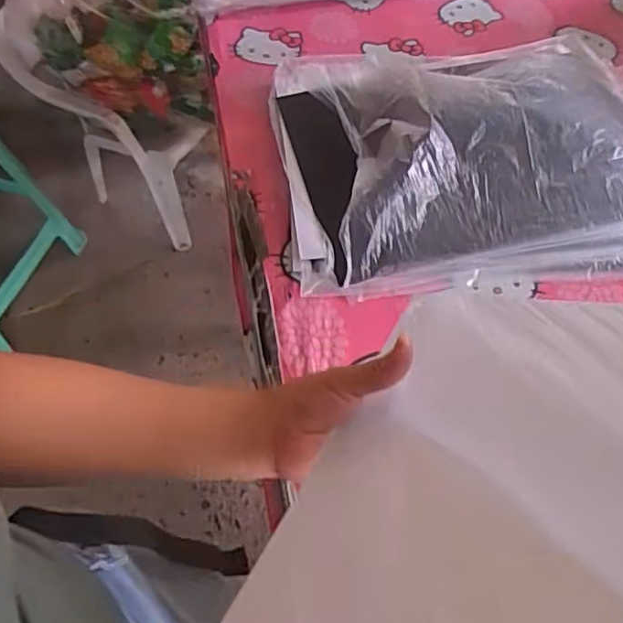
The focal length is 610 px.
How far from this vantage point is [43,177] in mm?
1766

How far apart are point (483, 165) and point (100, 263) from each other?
1306mm

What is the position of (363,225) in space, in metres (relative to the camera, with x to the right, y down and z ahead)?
(0.045, -0.074, 0.514)

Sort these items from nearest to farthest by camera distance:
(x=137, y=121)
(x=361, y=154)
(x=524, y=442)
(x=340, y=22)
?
(x=524, y=442) → (x=361, y=154) → (x=340, y=22) → (x=137, y=121)

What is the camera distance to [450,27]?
0.745m

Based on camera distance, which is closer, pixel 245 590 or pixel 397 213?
pixel 245 590

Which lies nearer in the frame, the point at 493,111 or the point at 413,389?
the point at 413,389

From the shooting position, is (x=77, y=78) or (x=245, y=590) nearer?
(x=245, y=590)

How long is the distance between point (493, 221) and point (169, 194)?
1.067 m

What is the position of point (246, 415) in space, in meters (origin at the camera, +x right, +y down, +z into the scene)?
(-0.040, 0.064, 0.408)

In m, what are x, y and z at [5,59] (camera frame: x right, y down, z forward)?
(-0.632, -0.526, 1.268)

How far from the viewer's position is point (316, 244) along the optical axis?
0.555 m

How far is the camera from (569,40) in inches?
27.19

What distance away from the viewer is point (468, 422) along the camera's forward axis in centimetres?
35.1

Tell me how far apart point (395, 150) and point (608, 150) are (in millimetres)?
207

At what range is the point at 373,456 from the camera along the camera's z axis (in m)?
0.378

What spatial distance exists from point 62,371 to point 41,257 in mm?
1249

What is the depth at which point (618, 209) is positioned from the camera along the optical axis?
1.751 feet

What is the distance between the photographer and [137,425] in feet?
1.328

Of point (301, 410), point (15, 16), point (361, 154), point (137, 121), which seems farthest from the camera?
point (137, 121)

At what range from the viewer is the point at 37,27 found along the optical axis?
112.9 cm

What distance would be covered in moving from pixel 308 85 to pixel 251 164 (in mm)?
106

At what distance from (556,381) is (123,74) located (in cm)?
111.3
